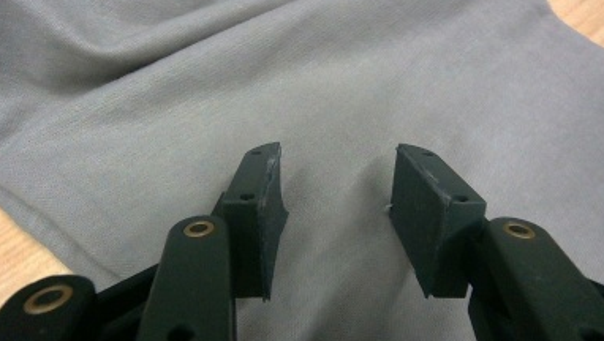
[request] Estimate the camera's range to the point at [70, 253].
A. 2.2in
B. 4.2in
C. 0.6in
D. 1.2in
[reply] B
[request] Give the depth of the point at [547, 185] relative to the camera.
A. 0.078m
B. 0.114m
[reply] B
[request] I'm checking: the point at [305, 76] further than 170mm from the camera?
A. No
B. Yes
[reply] A
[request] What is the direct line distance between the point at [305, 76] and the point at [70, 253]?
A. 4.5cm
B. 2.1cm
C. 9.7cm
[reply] C
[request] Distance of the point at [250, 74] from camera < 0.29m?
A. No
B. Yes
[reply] B
